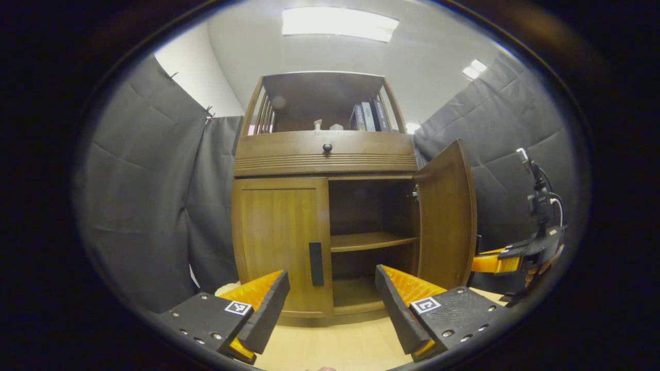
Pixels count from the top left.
Prompt: Could you estimate how far the point at (422, 285) is from the camera?
Response: Around 90 mm.

Prompt: The point at (389, 193) — depth?
Response: Estimated at 655 mm.

Prompt: Out of the point at (345, 250) and the point at (342, 281), which one is the farther away?
Response: The point at (342, 281) sits farther back.

Prompt: 2000 mm: is the point at (227, 170) farther than that from the camera?
Response: No

Prompt: Who is nearer to the camera, the point at (430, 262) or the point at (453, 211)?
Response: It's the point at (453, 211).

Prompt: Kindly provide the distance between the point at (342, 281) and the point at (227, 170).
Response: Best guess: 999 mm.

